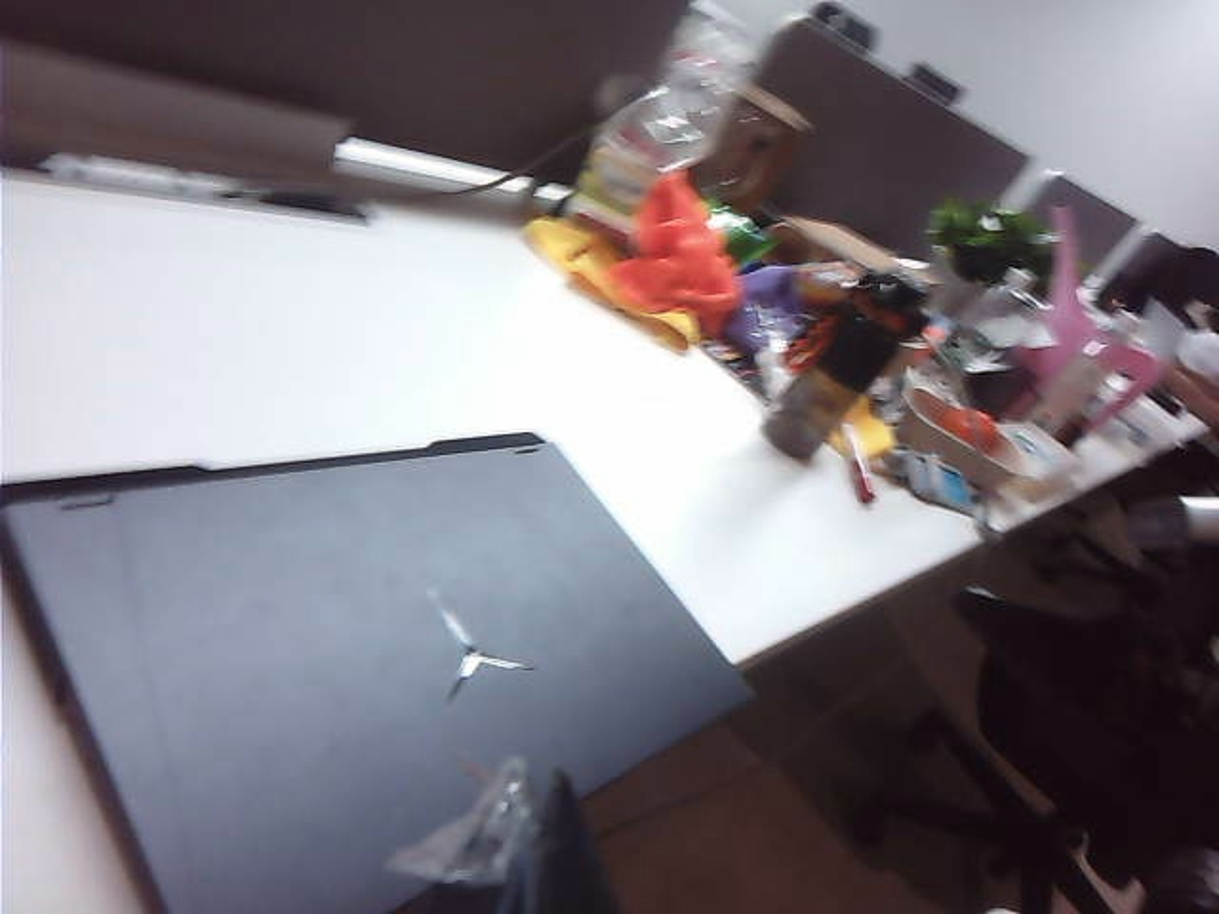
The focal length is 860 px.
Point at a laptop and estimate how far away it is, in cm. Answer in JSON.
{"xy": [290, 648], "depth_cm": 42.2}
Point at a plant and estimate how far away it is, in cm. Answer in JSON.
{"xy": [987, 238], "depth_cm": 144.5}
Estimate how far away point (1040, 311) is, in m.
1.173
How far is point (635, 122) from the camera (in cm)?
106.8
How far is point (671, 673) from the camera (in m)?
0.546
